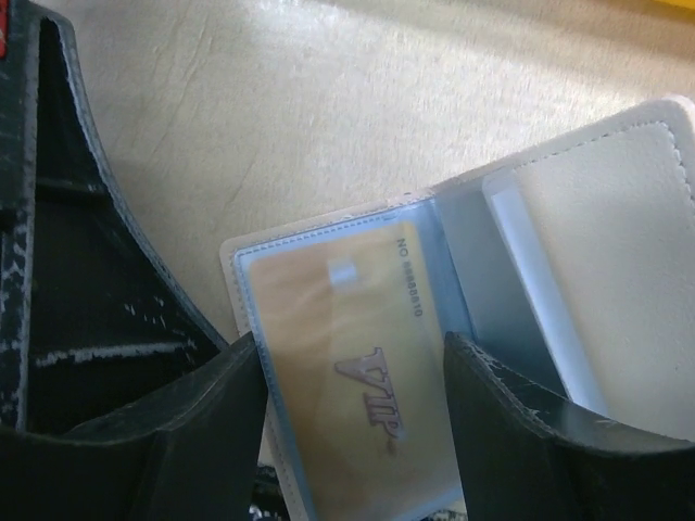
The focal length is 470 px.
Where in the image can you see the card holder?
(591,228)

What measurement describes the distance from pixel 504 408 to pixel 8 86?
0.357 ft

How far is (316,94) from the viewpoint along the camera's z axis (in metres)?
0.158

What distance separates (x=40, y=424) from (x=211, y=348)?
5.1 cm

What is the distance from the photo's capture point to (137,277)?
0.417 feet

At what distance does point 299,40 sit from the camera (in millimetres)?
157

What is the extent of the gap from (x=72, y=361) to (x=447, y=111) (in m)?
0.126

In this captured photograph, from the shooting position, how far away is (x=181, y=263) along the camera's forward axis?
6.60 inches

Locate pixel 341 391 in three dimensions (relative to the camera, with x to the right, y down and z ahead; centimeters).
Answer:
(-0.2, 3.9, 14.1)

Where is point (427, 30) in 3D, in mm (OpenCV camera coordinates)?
(26, -74, 152)

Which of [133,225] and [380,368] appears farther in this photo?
[380,368]

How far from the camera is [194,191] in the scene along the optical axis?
16.5cm

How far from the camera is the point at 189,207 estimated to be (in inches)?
6.53

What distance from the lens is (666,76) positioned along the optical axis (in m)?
0.143

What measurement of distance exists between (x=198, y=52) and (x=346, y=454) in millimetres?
140

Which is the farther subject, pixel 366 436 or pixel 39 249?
pixel 366 436

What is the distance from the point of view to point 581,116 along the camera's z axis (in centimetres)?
14.7

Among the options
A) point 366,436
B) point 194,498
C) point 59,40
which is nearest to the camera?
point 194,498

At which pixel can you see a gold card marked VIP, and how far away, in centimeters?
[352,347], 14.2 centimeters
